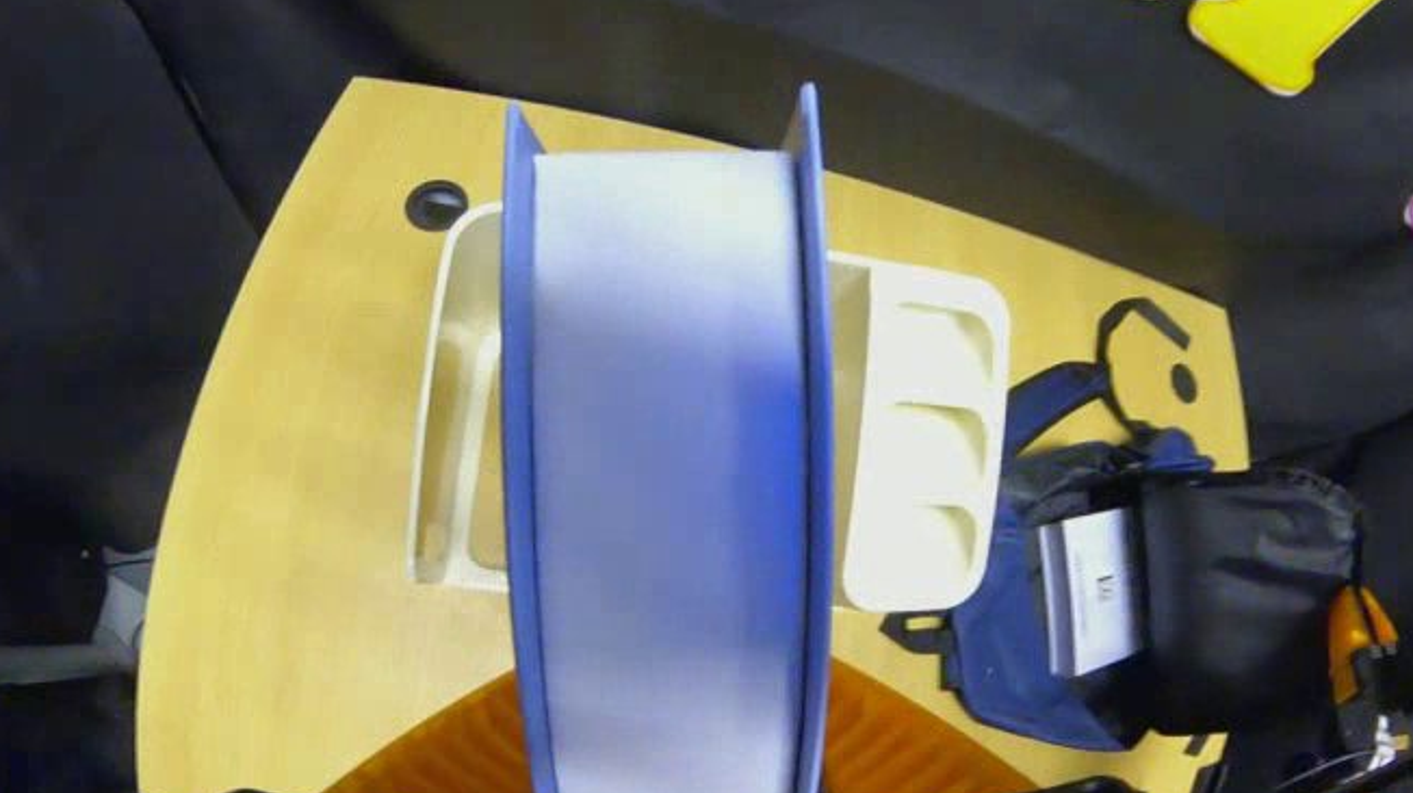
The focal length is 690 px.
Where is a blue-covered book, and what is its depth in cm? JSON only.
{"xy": [664, 529], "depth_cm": 9.5}
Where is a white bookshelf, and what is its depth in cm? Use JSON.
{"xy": [922, 449], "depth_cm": 38.4}
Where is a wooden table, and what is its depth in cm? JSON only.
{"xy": [278, 529], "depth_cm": 41.6}
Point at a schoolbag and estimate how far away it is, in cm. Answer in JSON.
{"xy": [1147, 592], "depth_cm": 46.7}
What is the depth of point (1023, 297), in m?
0.647
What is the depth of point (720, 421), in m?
0.097
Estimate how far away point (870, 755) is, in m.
0.094
